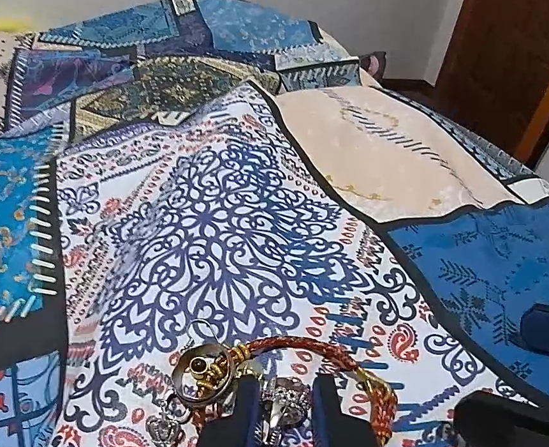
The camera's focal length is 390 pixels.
> camera to the spot at (x=180, y=330) distance pls
I need it in cm. Return JSON.
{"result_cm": 13.3}
> Tell me: the spot at (x=526, y=75) or the spot at (x=310, y=26), which is nearer the camera? Return JSON.
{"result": "spot at (x=310, y=26)"}
> Determine the distance from the spot at (x=180, y=330) to the spot at (x=71, y=294). I need it in cm. Return JSON.
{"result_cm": 9.1}
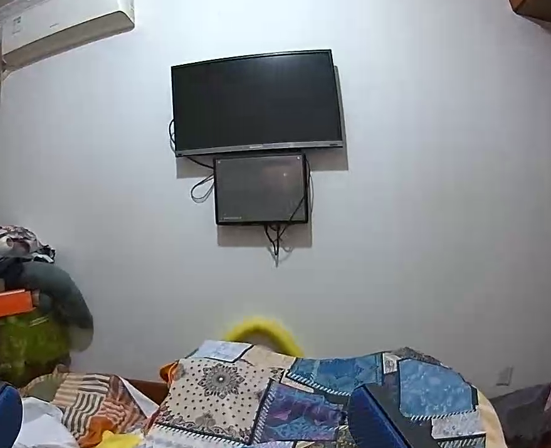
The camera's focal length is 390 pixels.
> camera to the spot at (x=68, y=423) distance pls
I need it in cm. Return JSON.
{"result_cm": 94.4}
> Tell me: the spot at (x=220, y=351) or the spot at (x=106, y=94), which is nearer the camera? Return JSON.
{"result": "spot at (x=220, y=351)"}
> Determine the distance from the spot at (x=220, y=351) to the spot at (x=68, y=423). I need it in cm. Return JSON.
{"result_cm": 54.8}
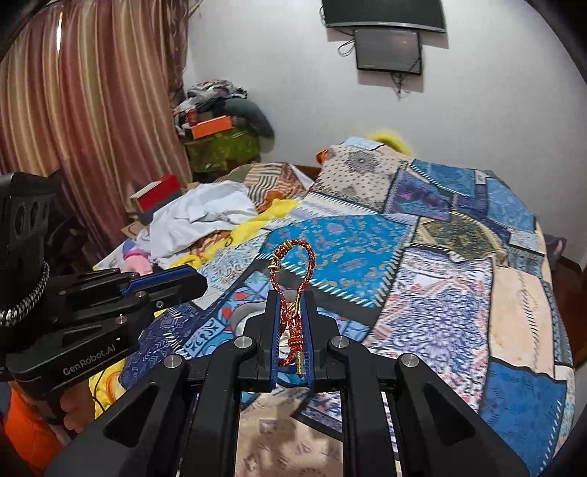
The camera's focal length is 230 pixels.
> camera to the spot at (x=253, y=98) distance pls
I need it in cm. Return JSON.
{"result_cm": 155.7}
> Tell me: the spot at (x=111, y=138) or the spot at (x=355, y=254), which is nearer the camera? Return JSON.
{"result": "spot at (x=355, y=254)"}
> Determine the distance from the spot at (x=253, y=98) to the spot at (x=341, y=83). I need it in cm. Return JSON.
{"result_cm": 73.7}
